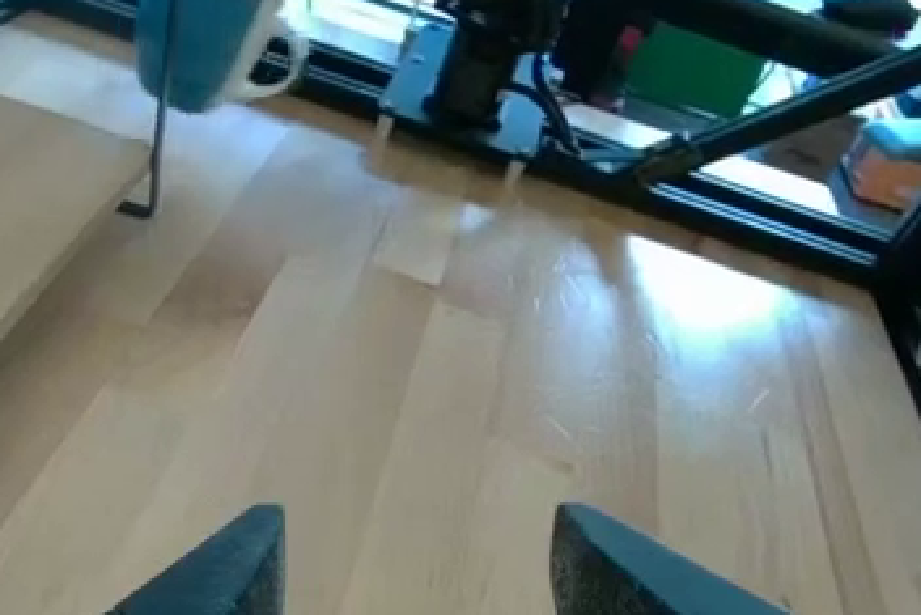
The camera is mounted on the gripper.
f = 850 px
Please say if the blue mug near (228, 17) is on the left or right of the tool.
left
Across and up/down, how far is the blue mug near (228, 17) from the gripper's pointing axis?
left by 7.3 cm, up by 9.0 cm
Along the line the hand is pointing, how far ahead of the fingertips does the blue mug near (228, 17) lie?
42.3 cm
